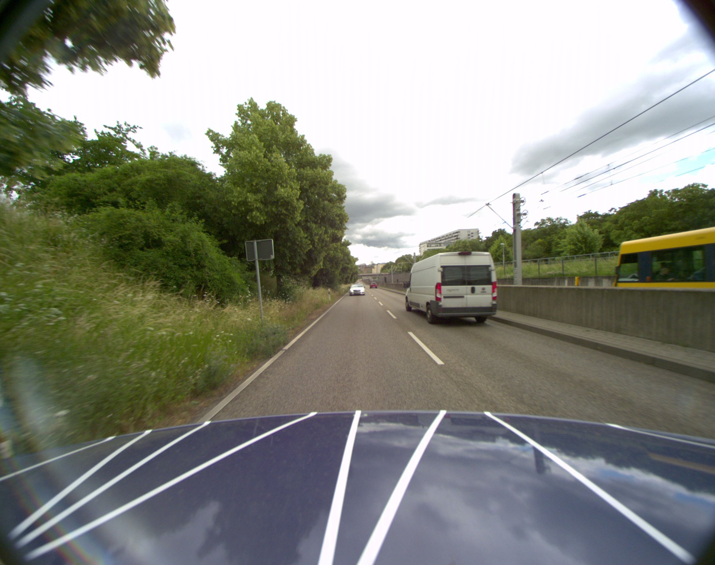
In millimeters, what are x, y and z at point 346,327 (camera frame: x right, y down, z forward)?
(-488, 1608, 9580)

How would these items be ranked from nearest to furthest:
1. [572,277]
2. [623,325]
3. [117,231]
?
[623,325] → [117,231] → [572,277]

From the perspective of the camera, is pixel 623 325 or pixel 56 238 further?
pixel 56 238

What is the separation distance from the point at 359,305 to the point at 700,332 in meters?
15.0

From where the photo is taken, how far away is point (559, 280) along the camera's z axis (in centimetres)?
1847

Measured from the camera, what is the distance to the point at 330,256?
87.1 feet

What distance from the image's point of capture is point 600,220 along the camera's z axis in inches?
1968

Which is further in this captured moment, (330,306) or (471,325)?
(330,306)

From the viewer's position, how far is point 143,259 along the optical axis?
7700mm

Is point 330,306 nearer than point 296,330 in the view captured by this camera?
No

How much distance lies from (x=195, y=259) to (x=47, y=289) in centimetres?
373

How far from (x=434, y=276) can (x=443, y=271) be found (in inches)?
30.2

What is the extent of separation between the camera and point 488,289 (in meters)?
6.66

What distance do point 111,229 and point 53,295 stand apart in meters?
3.40

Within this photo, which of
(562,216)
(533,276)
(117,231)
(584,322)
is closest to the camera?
(584,322)

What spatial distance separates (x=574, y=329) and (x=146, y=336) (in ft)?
34.4

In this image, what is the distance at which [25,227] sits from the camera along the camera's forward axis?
230 inches

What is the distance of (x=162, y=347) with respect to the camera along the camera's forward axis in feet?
14.2

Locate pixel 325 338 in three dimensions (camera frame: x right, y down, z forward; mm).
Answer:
(-1046, 1670, 7842)

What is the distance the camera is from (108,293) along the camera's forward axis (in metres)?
6.07

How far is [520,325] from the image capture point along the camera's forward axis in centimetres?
666

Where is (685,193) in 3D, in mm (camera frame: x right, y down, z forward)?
(46336, -12964, 35621)

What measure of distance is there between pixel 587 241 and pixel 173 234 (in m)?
34.7
